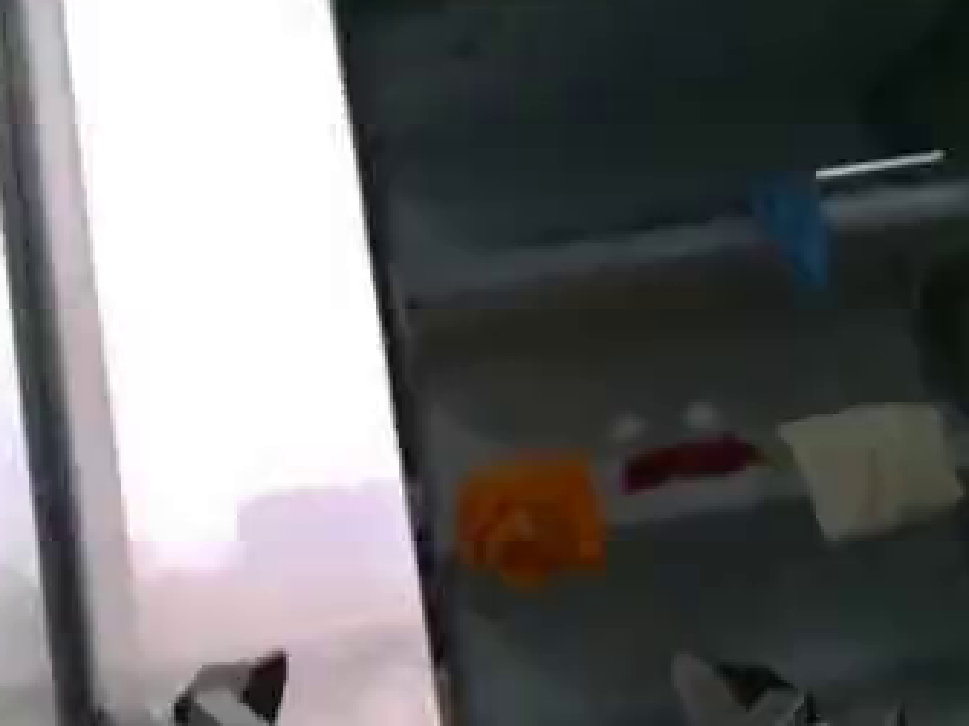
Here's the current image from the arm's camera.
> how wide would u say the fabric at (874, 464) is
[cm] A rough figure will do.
19 cm.
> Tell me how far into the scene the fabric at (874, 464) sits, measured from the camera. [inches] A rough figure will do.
47 in.
